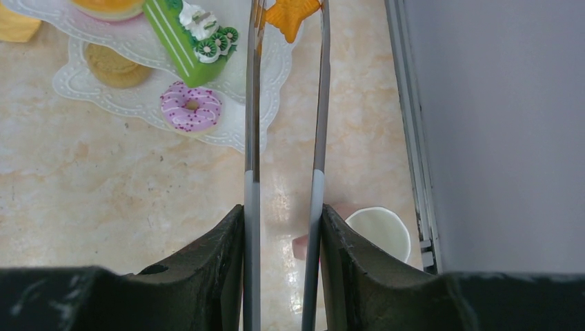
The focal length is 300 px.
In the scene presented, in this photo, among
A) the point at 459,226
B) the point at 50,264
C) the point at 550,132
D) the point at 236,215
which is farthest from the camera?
the point at 459,226

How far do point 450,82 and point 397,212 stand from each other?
0.204 metres

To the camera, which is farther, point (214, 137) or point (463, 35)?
point (463, 35)

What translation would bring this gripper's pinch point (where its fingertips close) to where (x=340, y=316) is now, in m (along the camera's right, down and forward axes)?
(0.017, 0.021, -0.066)

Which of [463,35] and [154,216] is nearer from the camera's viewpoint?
[154,216]

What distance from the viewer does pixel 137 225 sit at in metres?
0.358

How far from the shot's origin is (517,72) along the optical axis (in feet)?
1.097

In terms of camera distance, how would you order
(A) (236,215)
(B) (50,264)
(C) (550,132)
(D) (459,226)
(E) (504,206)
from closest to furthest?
(A) (236,215)
(C) (550,132)
(B) (50,264)
(E) (504,206)
(D) (459,226)

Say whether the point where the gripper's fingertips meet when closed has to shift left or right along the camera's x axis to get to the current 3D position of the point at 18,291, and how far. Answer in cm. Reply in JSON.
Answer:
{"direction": "left", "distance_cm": 2.6}

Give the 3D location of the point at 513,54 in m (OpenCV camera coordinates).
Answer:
(0.251, -0.128, 0.335)

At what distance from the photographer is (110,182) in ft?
1.160

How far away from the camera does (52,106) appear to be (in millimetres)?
343

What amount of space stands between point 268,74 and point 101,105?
19.9 cm

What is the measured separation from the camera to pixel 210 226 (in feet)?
1.239

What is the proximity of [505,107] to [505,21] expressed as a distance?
9.7 cm

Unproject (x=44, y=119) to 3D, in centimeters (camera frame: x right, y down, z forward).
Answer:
(-28.7, -5.6, 34.1)

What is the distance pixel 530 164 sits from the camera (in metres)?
0.334

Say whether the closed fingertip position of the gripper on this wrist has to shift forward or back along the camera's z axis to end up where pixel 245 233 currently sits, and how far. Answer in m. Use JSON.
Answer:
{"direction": "back", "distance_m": 0.029}

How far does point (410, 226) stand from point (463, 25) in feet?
0.941

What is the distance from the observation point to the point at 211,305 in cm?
6.9

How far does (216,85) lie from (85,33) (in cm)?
10.2

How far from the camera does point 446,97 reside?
1.446ft

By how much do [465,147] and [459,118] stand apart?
43 mm

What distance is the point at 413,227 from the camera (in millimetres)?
445

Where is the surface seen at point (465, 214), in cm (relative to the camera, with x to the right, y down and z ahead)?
(25.5, 6.9, 43.5)

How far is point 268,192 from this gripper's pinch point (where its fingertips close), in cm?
24.9

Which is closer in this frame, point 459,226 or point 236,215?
point 236,215
